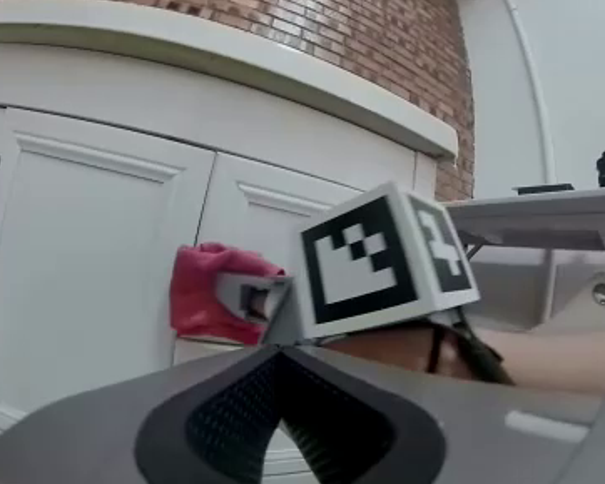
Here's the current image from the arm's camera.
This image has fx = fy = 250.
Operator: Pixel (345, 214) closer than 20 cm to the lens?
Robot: yes
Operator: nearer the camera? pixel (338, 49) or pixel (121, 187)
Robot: pixel (121, 187)
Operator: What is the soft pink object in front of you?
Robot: It looks like a pink cloth.
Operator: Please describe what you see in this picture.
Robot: Beyond the dark gripper jaws at the bottom, a person's arm is next to a white cube with black-and-white square markers, and a pink cloth is held up against white cabinet doors, with a brick wall above.
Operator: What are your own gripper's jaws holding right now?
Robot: Nothing can be seen held between the dark jaws at the bottom of the view.
